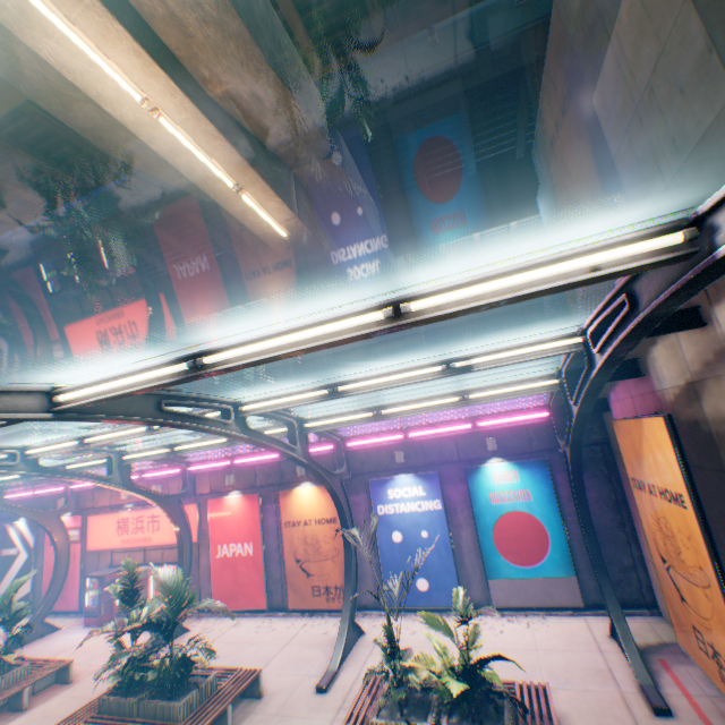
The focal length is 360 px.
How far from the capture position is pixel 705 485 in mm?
6500

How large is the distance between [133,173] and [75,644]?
1887 cm

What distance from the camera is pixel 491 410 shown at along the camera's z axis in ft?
42.0

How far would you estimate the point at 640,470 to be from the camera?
6949 mm

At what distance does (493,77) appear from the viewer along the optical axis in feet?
34.1

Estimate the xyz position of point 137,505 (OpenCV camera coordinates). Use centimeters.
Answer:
(-1071, 683, 1727)

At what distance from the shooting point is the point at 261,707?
8812 millimetres

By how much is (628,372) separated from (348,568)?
9.94m

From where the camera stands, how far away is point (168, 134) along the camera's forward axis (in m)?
7.35

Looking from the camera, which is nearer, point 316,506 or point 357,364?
point 316,506

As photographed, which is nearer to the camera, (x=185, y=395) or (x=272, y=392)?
(x=185, y=395)

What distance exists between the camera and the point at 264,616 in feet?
46.0

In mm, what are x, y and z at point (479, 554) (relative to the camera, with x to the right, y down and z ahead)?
(3919, 6418, 12117)

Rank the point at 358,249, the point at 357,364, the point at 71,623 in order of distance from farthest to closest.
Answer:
1. the point at 357,364
2. the point at 71,623
3. the point at 358,249

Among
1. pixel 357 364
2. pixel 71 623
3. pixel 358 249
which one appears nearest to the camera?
pixel 358 249

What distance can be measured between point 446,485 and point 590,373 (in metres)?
7.73

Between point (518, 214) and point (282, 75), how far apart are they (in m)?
10.6

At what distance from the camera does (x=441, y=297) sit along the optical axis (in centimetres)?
321

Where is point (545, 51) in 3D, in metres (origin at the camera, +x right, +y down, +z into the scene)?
(5.05, -8.58, 10.00)

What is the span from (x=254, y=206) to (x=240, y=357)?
23.5 feet

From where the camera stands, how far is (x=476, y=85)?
10523mm

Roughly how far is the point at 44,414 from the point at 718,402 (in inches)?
377

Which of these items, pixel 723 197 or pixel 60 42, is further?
pixel 60 42
